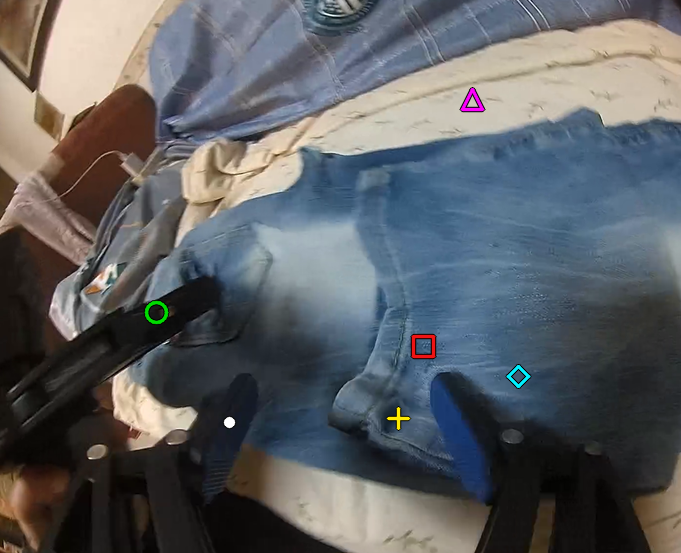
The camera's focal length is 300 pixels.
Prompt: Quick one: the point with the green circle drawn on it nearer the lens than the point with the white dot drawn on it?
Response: no

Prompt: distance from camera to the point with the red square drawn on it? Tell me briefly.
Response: Around 125 mm.

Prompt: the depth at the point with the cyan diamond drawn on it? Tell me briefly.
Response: Maybe 96 mm.

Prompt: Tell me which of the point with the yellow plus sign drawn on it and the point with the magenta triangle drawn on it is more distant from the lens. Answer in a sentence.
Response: The point with the magenta triangle drawn on it is further away.

